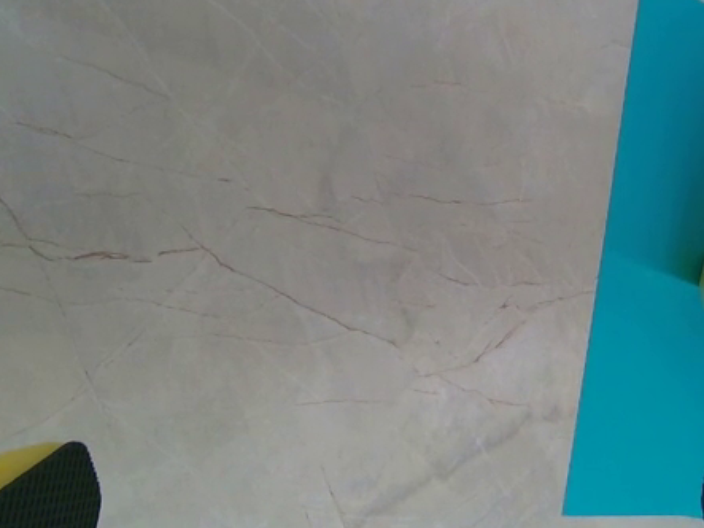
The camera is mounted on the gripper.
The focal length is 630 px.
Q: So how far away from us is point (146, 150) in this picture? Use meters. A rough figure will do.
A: 0.15 m
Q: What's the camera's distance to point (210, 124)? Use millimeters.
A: 153 mm
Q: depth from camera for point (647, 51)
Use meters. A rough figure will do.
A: 0.21 m
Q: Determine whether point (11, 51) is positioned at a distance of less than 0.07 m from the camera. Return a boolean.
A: False
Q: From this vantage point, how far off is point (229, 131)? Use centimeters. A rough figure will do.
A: 16 cm
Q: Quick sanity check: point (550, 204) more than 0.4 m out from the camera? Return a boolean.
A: False
